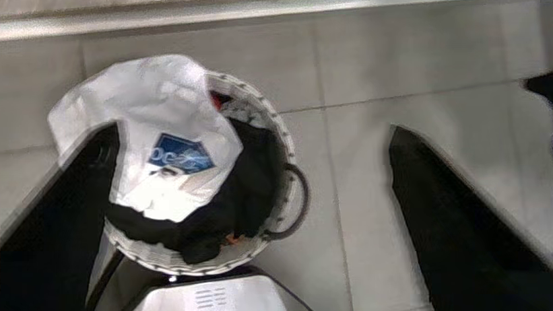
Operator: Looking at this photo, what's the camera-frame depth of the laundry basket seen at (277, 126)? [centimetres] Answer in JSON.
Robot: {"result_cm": 81.5}
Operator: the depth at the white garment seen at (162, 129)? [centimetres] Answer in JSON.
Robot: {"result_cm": 62.3}
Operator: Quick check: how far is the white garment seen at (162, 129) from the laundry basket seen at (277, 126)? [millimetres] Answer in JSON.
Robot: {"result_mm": 253}
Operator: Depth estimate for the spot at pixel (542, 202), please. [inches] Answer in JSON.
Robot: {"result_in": 58.6}
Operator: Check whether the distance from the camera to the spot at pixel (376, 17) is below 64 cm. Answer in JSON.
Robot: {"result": false}
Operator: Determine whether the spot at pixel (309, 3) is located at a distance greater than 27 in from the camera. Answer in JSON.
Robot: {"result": true}
